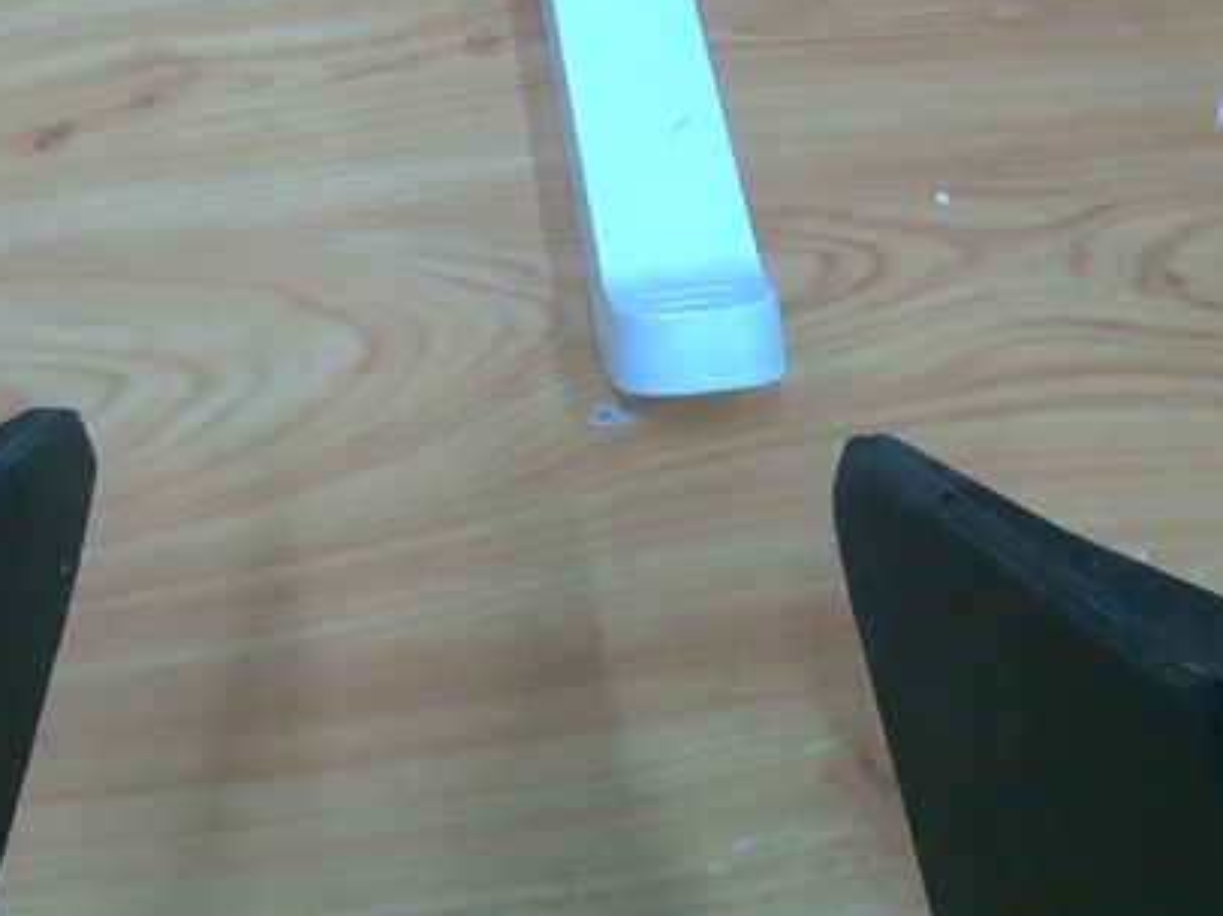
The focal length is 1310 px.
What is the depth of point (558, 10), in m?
0.265
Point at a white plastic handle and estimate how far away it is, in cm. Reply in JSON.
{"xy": [685, 305], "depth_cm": 21.9}
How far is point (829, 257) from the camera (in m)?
0.256
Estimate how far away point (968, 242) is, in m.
0.256
